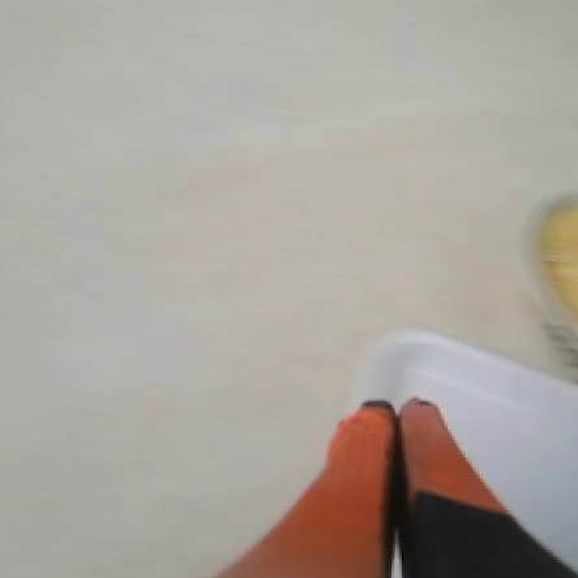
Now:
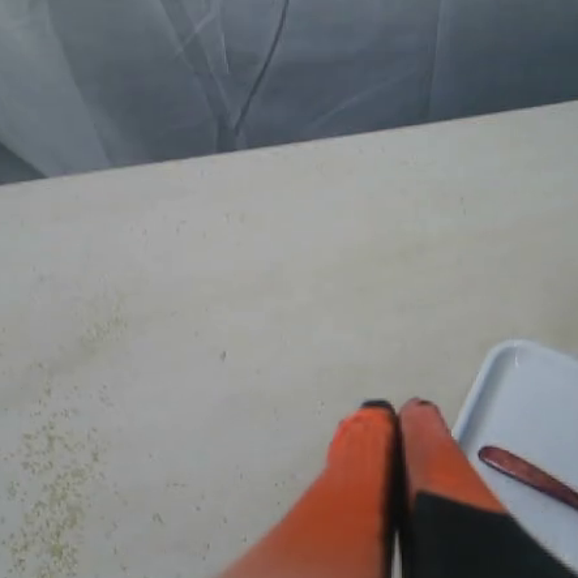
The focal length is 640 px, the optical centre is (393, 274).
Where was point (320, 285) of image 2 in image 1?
[112, 250]
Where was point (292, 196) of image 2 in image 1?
[62, 96]
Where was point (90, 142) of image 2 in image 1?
out of view
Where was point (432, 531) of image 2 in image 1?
on the gripper
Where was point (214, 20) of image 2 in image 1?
out of view
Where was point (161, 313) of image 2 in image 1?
out of view
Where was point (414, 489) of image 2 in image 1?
on the gripper
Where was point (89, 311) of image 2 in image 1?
out of view
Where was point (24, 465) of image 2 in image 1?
out of view
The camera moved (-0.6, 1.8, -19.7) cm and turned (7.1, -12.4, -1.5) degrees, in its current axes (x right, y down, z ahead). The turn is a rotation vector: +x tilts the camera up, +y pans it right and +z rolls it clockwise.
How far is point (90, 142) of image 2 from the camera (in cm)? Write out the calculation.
In image 1: out of view, so can't triangulate
Estimated depth ≈ 74.2 cm
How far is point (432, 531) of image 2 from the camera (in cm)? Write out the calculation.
In image 1: it moves with the camera, so can't triangulate
Estimated depth ≈ 7.5 cm
